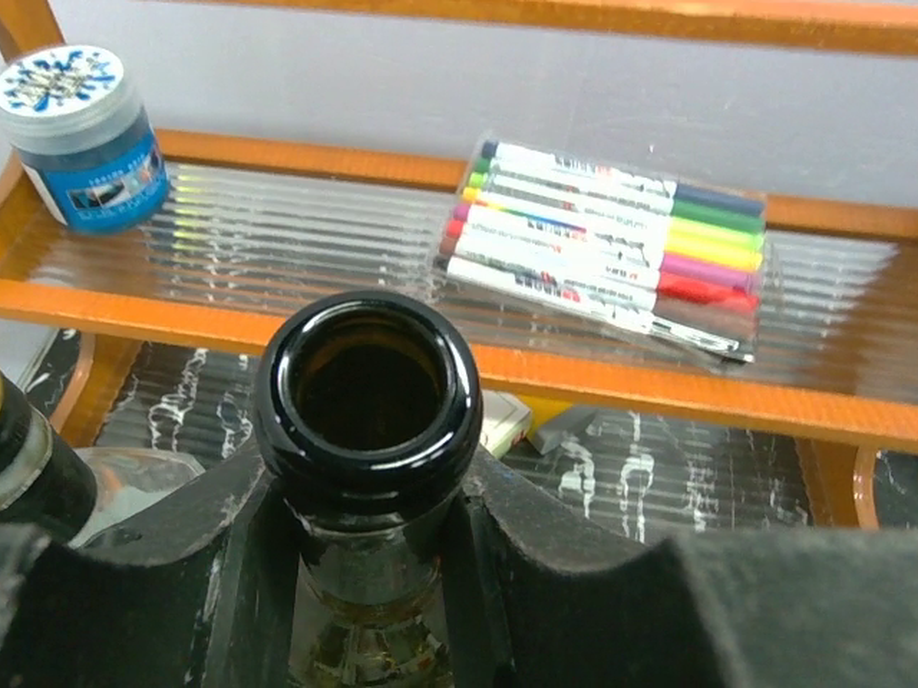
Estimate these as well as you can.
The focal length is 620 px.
Query: how wide the small white-lidded jar is, in centimeters? Answer in a sentence.
Result: The physical width of the small white-lidded jar comes out to 6.1 centimetres.
Query: Hey, which is nearer the camera, the small white-lidded jar or the bottle at pixel 365,386? Answer in a sentence.
Result: Looking at the small white-lidded jar and the bottle at pixel 365,386, what sits nearer the lens is the bottle.
Query: How far apart, point to point, are the small white-lidded jar at pixel 65,96 and the bottle at pixel 365,386, in centimeters? Answer in a sentence.
Result: Going straight from the small white-lidded jar at pixel 65,96 to the bottle at pixel 365,386 covers 25.3 centimetres.
